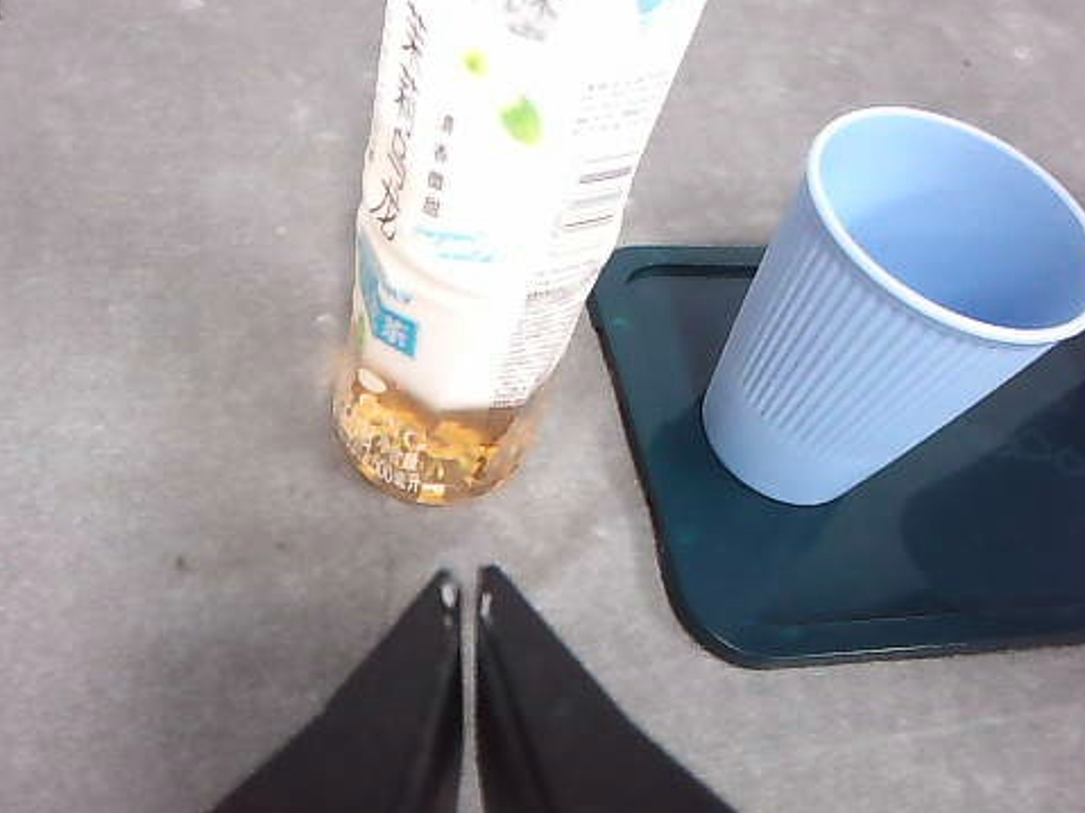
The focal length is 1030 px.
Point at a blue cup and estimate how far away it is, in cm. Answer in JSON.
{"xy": [929, 263], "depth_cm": 31.8}
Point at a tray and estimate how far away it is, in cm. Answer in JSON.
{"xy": [1013, 533], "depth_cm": 34.6}
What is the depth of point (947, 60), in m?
0.520
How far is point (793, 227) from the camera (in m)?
0.280
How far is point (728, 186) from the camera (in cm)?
43.1
